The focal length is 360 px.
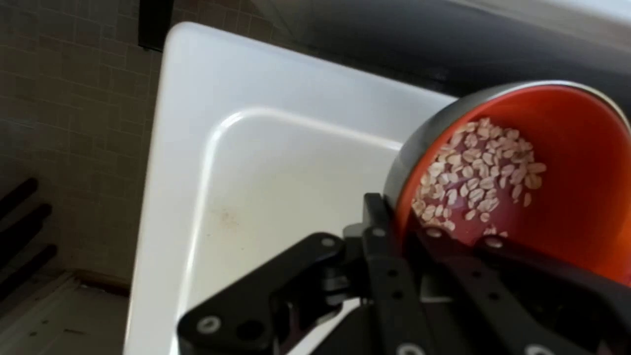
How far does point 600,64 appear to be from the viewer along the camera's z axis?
0.256 meters

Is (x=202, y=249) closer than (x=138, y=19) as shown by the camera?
Yes

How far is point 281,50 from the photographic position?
214mm

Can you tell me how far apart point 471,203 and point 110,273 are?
56.21 inches

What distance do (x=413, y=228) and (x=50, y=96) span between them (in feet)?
4.460

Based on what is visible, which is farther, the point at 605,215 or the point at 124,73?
the point at 124,73

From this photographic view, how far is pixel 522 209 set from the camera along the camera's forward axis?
0.191m

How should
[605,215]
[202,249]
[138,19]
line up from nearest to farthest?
1. [605,215]
2. [202,249]
3. [138,19]

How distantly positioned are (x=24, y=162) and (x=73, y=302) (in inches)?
19.39

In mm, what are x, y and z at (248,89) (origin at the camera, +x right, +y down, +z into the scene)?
(-42, -54, 220)

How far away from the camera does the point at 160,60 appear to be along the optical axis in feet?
3.609

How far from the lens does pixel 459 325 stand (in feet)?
0.286

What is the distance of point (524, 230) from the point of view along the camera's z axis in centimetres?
19.2

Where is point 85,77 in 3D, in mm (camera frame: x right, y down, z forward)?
(-721, -313, 1120)

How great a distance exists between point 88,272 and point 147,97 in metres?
0.682

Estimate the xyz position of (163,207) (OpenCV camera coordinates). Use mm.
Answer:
(-104, 19, 243)

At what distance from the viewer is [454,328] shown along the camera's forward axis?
86 millimetres

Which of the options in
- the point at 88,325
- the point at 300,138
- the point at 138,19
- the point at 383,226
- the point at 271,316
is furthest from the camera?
the point at 88,325

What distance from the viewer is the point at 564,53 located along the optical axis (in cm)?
25.9

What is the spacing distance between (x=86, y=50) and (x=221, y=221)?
114.1cm

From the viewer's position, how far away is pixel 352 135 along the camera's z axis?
22.8 cm

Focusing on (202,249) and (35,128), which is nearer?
(202,249)

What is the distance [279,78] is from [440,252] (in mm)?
146
